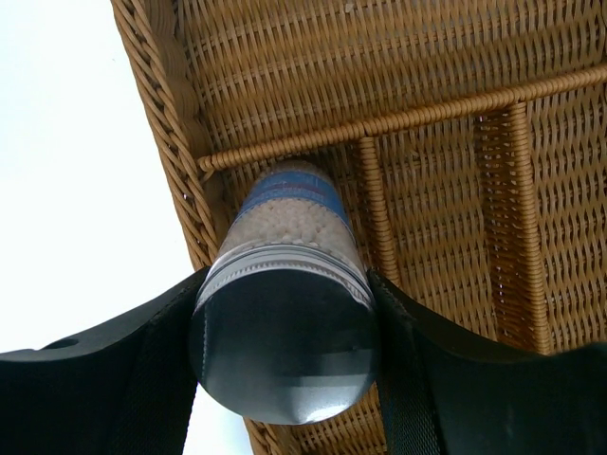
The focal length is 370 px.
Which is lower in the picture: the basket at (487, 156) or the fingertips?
In the picture, the fingertips appear lower than the basket at (487, 156).

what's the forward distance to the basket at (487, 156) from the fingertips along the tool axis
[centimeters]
10.8 cm more.

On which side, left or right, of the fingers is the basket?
The answer is right.

